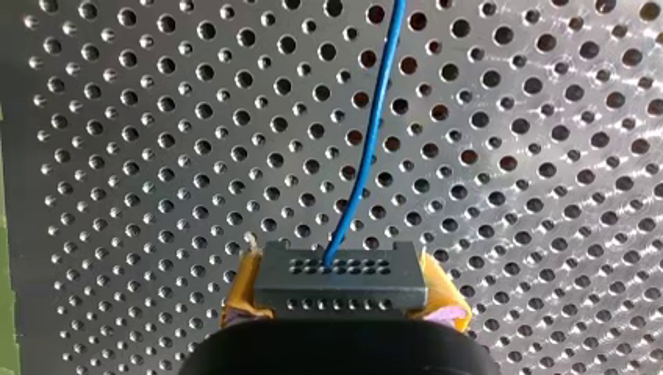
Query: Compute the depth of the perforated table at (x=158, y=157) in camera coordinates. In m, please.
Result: About 0.26m from the camera.
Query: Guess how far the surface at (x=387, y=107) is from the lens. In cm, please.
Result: That's 24cm.
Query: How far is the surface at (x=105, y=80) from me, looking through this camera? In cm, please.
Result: That's 25cm.
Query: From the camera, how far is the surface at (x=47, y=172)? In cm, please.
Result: Around 27cm.
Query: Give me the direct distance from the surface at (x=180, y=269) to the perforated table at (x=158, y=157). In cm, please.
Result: About 7cm.
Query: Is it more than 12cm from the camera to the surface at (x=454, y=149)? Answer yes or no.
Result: Yes.
